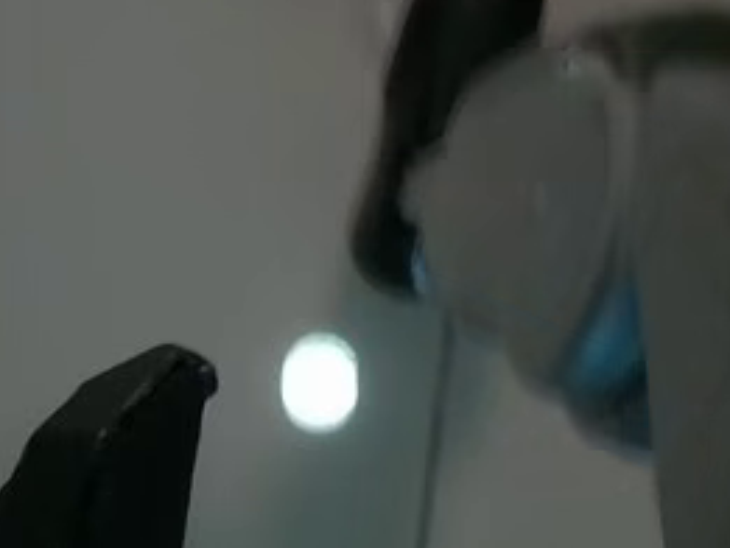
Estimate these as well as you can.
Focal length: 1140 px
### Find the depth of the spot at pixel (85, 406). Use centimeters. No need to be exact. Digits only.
9

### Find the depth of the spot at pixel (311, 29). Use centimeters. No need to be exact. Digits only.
66

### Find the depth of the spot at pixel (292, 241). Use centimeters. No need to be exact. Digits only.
69

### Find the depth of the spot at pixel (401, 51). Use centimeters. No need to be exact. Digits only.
63

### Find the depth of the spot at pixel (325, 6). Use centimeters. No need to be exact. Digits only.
66

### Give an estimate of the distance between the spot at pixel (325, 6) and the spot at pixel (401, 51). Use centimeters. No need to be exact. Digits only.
6

